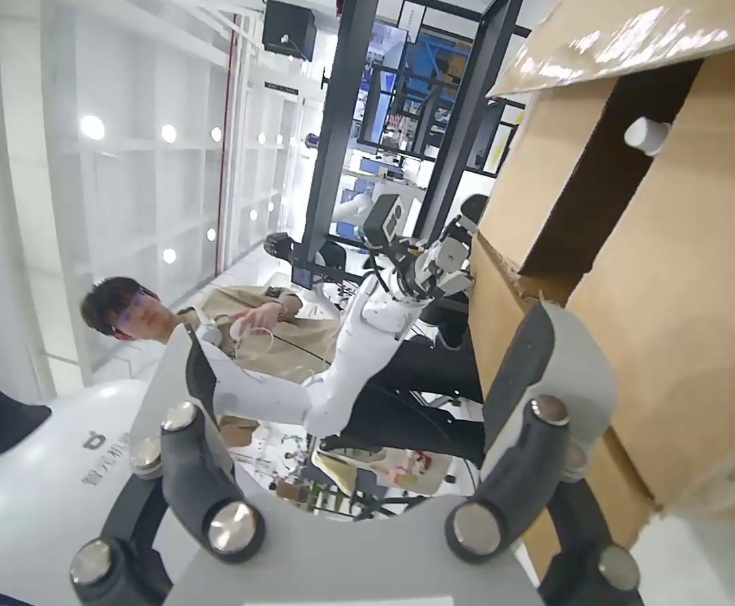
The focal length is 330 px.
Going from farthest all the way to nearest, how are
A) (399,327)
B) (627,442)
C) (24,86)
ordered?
(24,86) → (399,327) → (627,442)

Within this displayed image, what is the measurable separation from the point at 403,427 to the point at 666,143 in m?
0.947

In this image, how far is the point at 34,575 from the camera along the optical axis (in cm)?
23.3

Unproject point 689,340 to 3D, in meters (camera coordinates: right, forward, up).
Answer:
(0.115, 0.110, -0.014)

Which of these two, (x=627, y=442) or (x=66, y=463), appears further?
(x=66, y=463)

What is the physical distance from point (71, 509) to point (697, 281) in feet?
1.494

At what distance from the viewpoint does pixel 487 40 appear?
82.6cm

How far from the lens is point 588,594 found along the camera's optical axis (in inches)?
2.42

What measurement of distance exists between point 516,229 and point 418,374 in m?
0.800

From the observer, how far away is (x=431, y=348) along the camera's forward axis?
1.053 m

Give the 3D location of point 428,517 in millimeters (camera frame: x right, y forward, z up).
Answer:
(11, 61, -40)

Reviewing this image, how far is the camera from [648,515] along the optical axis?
0.357ft

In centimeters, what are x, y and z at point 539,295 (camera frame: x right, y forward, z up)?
(12.6, 23.8, 0.3)

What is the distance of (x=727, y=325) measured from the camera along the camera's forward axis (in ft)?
0.322

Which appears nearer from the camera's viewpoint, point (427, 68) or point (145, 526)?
point (145, 526)

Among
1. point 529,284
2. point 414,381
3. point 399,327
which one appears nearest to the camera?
point 529,284

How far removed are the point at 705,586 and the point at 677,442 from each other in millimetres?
202

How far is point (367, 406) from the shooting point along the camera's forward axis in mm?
947

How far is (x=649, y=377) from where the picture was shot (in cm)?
12.3

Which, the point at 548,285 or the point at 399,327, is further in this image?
the point at 399,327

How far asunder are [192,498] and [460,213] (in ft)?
1.336

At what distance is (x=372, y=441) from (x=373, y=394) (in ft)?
0.445

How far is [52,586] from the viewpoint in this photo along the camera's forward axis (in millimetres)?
234
